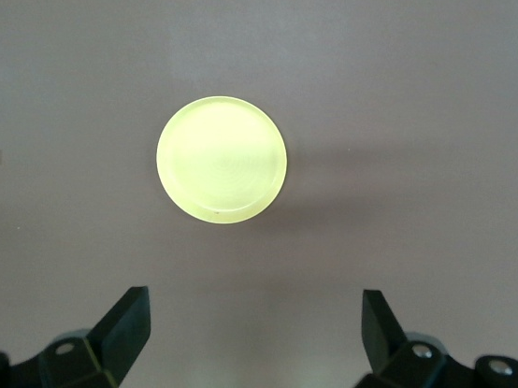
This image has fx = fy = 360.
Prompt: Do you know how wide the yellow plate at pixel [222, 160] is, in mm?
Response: Around 188 millimetres

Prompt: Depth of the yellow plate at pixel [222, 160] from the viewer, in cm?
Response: Around 53.1 centimetres

